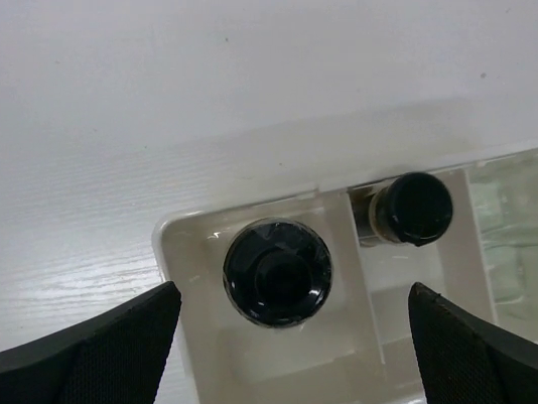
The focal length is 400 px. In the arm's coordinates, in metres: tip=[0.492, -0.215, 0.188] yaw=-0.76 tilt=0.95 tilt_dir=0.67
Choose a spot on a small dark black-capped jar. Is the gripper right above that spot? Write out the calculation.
Small dark black-capped jar: pixel (277, 270)
Spot straight below the gripper: (282, 284)
Error right in the image ≈ -0.002 m
Error up in the image ≈ 0.006 m
Image right, in the arm's axes = (cos(yaw), sin(yaw)) = (cos(-0.76), sin(-0.76)) = (0.725, -0.689)
Image up, in the arm's axes = (-sin(yaw), cos(yaw)) = (0.689, 0.725)
Move = error right × image right + error up × image up = -0.002 × (0.725, -0.689) + 0.006 × (0.689, 0.725) = (0.003, 0.006) m
New position = tip + move = (0.492, -0.215) + (0.003, 0.006) = (0.495, -0.209) m
Length of the move = √(0.003² + 0.006²) = 0.007 m
Lined up (within 0.02 m)? 0.007 < 0.02, so yes
